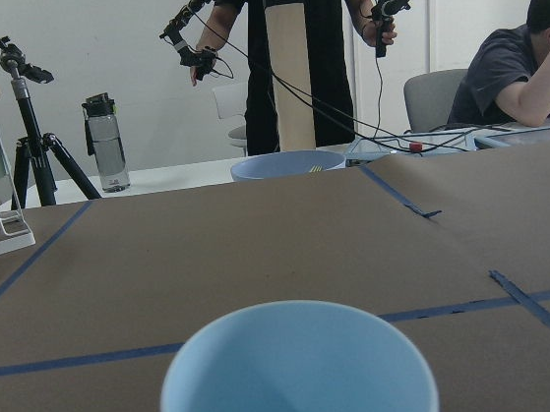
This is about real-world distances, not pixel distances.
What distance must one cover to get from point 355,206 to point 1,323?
357mm

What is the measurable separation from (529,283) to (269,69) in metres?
1.03

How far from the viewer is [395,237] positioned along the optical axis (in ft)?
1.40

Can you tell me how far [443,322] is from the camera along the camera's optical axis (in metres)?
0.29

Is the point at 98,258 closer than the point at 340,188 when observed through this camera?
Yes

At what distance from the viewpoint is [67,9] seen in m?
2.21

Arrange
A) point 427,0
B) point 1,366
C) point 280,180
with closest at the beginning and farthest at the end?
1. point 1,366
2. point 280,180
3. point 427,0

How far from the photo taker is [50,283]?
1.340 feet

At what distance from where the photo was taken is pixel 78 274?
0.42m

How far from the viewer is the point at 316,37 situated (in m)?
1.30

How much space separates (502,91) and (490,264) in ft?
3.92

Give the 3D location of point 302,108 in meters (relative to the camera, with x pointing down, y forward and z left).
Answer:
(-0.260, 1.225, -0.073)

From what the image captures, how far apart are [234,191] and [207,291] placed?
281 millimetres

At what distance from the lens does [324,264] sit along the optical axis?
388 mm

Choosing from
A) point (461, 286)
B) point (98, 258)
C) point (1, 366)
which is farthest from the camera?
point (98, 258)

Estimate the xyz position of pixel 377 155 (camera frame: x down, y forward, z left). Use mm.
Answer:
(-115, 1057, -235)

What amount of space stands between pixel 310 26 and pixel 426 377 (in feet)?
4.08

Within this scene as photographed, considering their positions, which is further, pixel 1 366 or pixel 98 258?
pixel 98 258

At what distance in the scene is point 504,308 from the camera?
30.0cm

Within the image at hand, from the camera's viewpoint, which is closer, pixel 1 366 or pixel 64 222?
pixel 1 366

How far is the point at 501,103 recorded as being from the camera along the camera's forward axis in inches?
54.13

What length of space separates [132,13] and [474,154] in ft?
6.81

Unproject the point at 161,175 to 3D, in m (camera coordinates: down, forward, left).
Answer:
(-0.083, 1.237, 0.308)
